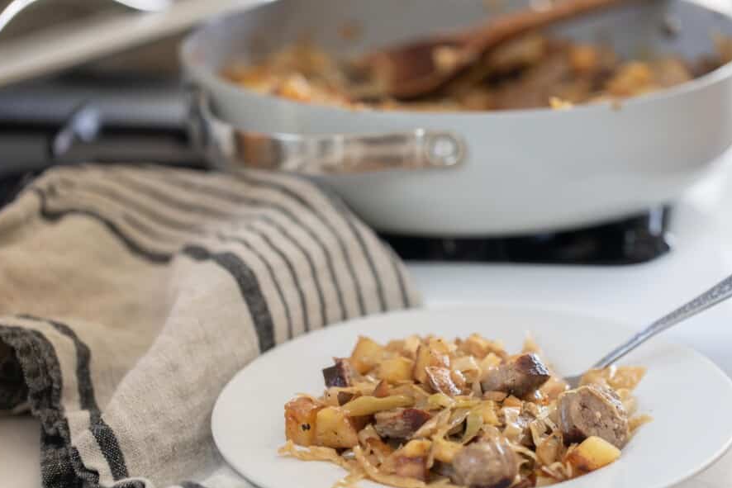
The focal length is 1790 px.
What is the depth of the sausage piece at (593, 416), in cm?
89.0
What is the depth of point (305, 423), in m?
0.911
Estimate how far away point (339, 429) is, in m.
0.907
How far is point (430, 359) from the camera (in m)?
0.937
